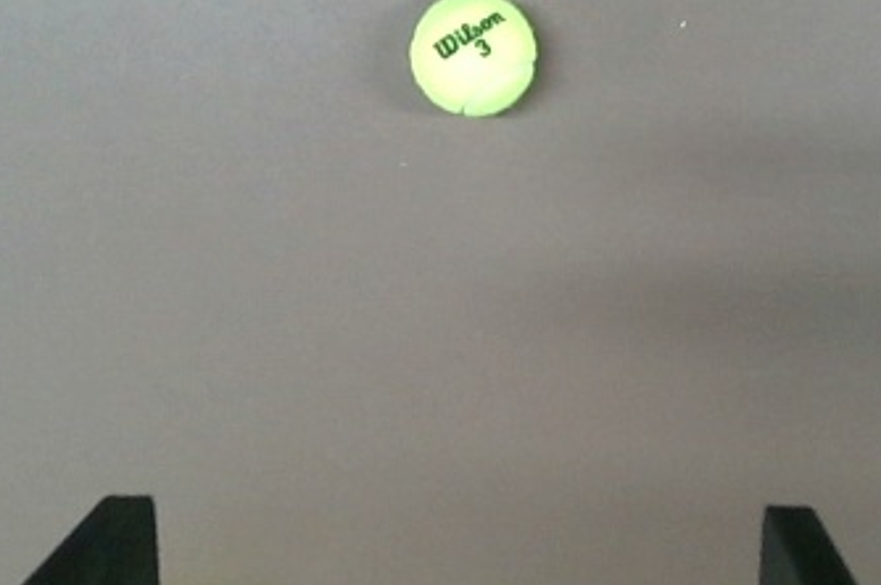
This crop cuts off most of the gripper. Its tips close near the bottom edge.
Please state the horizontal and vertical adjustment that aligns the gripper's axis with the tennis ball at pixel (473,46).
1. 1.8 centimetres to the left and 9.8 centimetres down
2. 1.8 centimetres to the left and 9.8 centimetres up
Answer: 2.
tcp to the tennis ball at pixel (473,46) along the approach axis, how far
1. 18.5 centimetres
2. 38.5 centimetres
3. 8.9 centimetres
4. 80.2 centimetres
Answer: 2.
